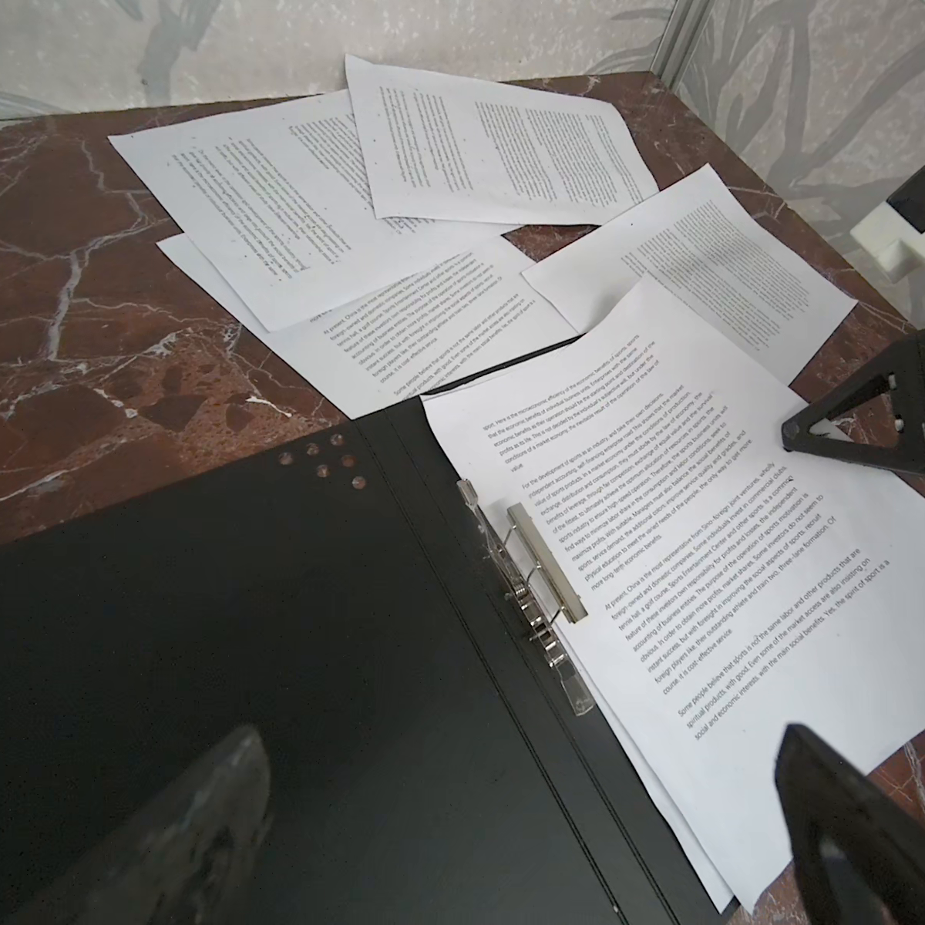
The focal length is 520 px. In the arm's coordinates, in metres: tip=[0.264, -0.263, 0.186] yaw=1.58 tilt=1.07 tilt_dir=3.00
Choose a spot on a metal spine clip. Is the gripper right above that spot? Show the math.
Metal spine clip: at (540, 611)
Spot straight below the gripper: (417, 801)
Error right in the picture ≈ 0.059 m
Error up in the picture ≈ 0.082 m
Picture right, in the arm's axes = (cos(yaw), sin(yaw)) = (cos(1.58), sin(1.58)) = (-0.009, 1.000)
Picture up, in the arm's axes = (-sin(yaw), cos(yaw)) = (-1.000, -0.009)
Move = error right * picture right + error up * picture up = 0.059 * (-0.009, 1.000) + 0.082 * (-1.000, -0.009) = (-0.083, 0.058) m
Target = tip + move = (0.264, -0.263) + (-0.083, 0.058) = (0.181, -0.205) m
Length of the move = sqrt((-0.083)^2 + 0.058^2) = 0.101 m
Lined up (within 0.02 m)? 0.101 >= 0.02, so no
